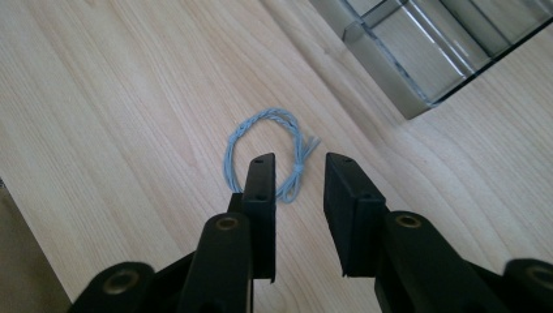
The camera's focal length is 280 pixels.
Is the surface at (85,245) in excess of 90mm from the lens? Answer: yes
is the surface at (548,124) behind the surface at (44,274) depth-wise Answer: no
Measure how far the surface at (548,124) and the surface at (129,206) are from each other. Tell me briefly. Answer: Roughly 263mm.
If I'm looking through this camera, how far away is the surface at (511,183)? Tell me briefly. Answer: The surface at (511,183) sits about 165mm away.
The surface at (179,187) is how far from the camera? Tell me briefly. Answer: 185mm from the camera.
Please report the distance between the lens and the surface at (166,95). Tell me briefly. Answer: I'd estimate 191mm.
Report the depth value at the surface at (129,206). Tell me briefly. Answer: Maybe 187mm.
